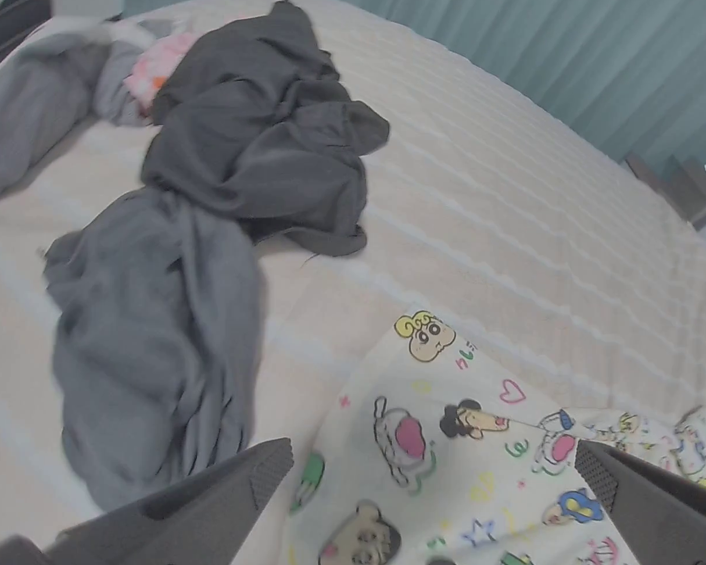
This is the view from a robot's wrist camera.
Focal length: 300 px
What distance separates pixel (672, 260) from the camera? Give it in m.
From the lens, pixel (672, 260) is about 0.484 metres away.

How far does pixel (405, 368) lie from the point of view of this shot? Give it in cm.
From the lens, pixel (405, 368) is about 21.1 centimetres away.

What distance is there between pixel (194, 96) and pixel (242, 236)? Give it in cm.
The segment joining pixel (194, 96) and pixel (242, 236) has a length of 12.5 centimetres.

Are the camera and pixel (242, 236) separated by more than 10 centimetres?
yes

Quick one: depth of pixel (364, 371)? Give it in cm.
Pixel (364, 371) is at a depth of 20.6 centimetres.

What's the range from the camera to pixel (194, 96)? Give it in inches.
Pixel (194, 96) sits 8.2 inches from the camera.

